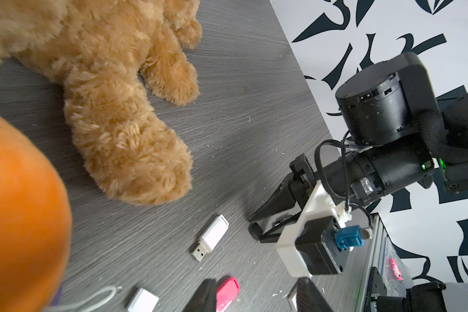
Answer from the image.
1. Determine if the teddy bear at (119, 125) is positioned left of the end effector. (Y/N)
Y.
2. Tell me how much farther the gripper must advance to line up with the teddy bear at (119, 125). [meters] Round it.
0.07
